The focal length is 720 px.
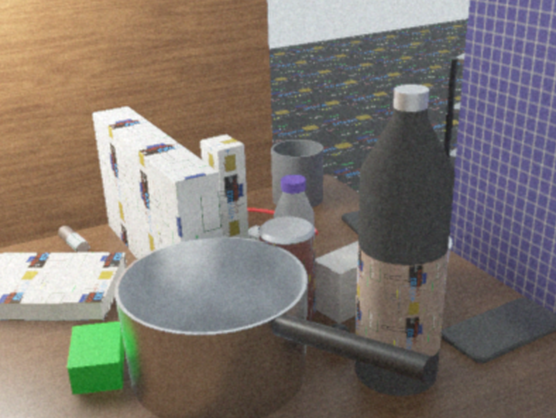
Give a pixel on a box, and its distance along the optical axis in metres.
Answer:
(154, 185), 0.885 metres

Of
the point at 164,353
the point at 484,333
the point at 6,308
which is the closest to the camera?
the point at 164,353

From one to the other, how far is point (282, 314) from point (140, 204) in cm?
34.6

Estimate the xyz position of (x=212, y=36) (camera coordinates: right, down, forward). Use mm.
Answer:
(-125, -328, 1389)

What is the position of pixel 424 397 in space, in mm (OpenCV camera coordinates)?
(151, 195, 749)

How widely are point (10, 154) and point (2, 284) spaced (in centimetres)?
42.8

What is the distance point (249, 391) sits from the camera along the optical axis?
2.300 feet

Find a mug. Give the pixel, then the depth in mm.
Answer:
(298, 167), 1152 mm

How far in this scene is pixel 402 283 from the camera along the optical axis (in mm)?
696

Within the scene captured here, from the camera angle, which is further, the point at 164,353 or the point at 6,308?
the point at 6,308

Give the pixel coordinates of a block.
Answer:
[96,357]

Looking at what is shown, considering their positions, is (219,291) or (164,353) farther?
(219,291)

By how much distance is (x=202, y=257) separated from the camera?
0.847 metres

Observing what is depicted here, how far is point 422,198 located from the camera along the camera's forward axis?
66.0cm

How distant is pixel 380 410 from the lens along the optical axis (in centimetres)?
73.2

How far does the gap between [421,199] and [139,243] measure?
483 millimetres

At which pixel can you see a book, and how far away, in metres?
(43, 287), 0.922 metres

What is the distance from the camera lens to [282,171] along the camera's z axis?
116.2 cm

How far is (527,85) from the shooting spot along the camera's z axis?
1.254m

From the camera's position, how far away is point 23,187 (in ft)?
4.339

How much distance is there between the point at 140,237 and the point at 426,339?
0.444m
